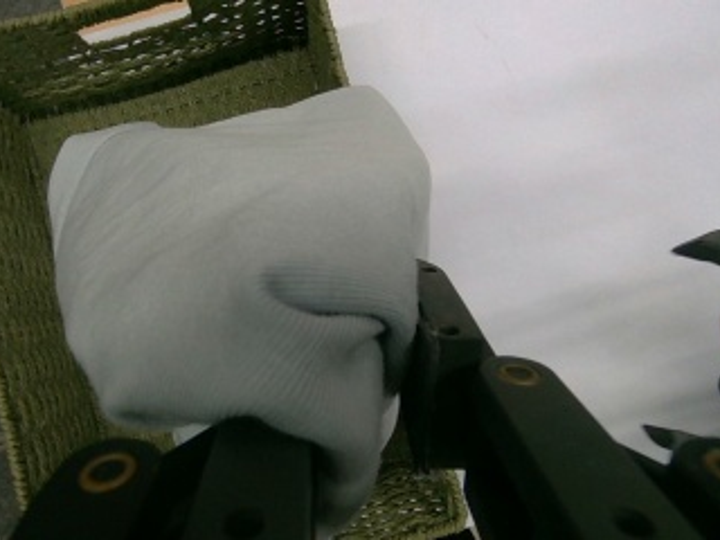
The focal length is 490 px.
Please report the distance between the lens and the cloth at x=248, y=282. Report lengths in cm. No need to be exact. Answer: Around 7cm
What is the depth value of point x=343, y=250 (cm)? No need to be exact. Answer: Around 7cm
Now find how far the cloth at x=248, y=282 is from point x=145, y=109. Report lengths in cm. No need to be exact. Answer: Around 39cm
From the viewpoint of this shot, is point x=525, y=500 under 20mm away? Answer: No
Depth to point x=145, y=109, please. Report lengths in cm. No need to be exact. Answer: Around 39cm
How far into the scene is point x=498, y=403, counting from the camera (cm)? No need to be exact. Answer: Around 7cm
